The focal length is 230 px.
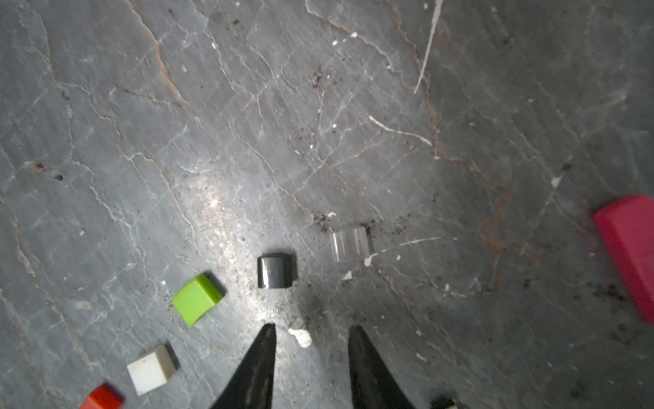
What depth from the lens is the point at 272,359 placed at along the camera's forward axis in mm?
84

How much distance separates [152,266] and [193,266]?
0.023 metres

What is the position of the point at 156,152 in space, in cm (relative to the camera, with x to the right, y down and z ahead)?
(-8.3, -2.6, 12.1)

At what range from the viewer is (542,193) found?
0.109 m

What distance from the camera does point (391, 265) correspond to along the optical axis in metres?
0.115

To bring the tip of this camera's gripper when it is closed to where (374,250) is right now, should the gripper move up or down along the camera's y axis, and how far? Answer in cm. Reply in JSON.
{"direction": "up", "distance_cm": 2.9}

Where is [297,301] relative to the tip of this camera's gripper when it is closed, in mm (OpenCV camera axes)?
(-10, -4, 24)

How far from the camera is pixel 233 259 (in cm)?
12.0

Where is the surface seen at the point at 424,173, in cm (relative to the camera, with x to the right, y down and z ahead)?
(5.3, -1.4, 11.2)

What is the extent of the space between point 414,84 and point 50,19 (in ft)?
0.629

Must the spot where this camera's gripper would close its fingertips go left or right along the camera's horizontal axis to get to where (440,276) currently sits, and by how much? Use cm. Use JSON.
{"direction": "right", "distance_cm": 6.1}

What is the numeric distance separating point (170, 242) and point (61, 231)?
0.208ft

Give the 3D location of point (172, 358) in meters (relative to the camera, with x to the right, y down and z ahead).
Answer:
(-0.078, 0.078, 0.126)

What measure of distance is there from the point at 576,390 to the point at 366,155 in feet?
0.486

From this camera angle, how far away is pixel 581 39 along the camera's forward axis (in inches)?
4.10

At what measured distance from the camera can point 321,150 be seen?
11.5cm

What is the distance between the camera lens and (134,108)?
0.120m

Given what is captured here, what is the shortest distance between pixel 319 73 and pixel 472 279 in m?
0.121

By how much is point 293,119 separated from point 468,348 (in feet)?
0.454

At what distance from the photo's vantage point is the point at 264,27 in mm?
113

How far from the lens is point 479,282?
113mm

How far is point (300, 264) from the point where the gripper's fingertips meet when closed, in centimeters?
3.3
